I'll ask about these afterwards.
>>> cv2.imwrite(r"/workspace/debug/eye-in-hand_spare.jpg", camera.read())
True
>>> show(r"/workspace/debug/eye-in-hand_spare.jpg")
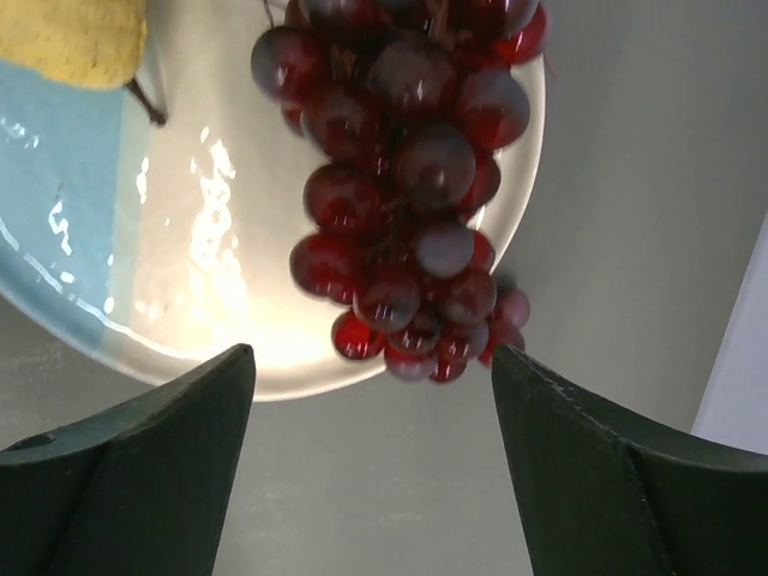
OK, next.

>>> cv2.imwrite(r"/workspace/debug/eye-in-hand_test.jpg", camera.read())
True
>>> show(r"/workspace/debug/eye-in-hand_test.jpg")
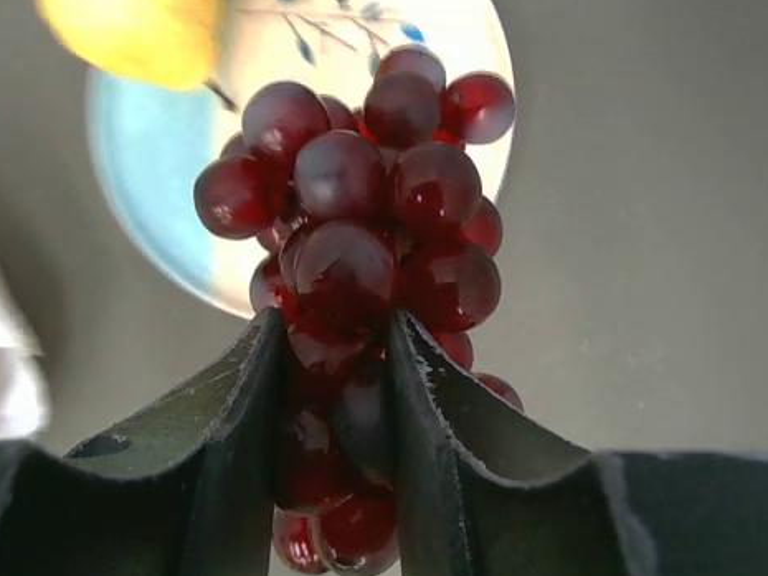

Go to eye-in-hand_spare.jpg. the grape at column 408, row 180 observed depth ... 11.4 centimetres
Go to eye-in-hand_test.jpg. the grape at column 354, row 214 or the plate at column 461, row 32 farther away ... the plate
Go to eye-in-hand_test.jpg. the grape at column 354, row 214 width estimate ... 2.1 centimetres
